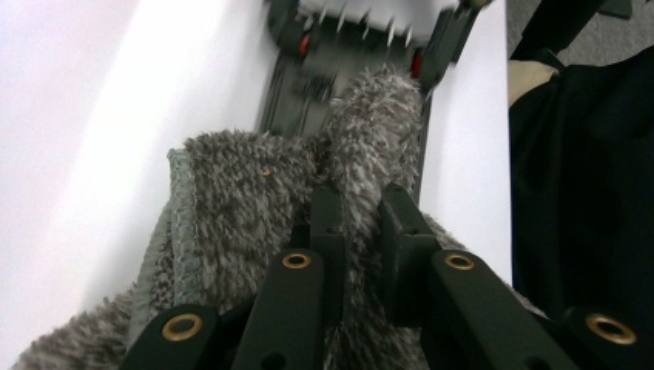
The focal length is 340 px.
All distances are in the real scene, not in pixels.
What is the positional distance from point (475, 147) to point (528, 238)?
101 millimetres

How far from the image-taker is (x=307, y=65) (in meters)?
0.150

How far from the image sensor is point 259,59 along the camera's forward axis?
176 millimetres

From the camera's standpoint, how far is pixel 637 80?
26.8 centimetres

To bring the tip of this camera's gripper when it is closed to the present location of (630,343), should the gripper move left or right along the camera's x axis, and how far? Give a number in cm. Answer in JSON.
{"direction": "right", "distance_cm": 3.7}

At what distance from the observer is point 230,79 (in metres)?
0.171

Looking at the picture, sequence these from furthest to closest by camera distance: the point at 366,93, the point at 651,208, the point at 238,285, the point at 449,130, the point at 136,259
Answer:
1. the point at 651,208
2. the point at 449,130
3. the point at 136,259
4. the point at 366,93
5. the point at 238,285

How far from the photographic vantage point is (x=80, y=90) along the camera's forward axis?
6.41 inches

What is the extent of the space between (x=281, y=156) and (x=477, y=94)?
0.393ft

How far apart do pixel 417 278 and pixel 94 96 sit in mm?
172

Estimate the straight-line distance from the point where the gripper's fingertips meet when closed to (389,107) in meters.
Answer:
0.036

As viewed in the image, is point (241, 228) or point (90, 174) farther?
point (90, 174)

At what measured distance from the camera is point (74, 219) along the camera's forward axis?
0.147m

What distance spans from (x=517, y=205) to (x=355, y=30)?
17.6 centimetres

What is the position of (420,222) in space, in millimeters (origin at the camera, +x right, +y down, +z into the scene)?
(22, 9, 81)

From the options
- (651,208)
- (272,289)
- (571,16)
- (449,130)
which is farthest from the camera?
(571,16)

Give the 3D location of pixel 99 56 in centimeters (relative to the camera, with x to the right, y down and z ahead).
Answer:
(-11.6, -6.5, 16.8)

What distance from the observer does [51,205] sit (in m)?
0.148

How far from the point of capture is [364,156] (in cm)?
10.1

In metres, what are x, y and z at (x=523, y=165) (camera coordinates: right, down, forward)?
(0.154, -0.015, 0.262)

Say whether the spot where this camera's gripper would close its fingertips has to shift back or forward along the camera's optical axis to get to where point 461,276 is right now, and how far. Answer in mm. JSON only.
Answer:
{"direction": "back", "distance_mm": 48}

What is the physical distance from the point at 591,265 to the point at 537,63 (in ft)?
0.717

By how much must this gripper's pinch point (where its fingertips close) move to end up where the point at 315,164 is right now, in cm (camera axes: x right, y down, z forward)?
(-1.4, -1.5, 1.0)

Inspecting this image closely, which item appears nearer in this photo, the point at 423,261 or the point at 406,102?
the point at 423,261

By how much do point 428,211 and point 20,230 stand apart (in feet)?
0.599

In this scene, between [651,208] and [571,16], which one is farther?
[571,16]

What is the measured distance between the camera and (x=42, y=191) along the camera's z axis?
149mm
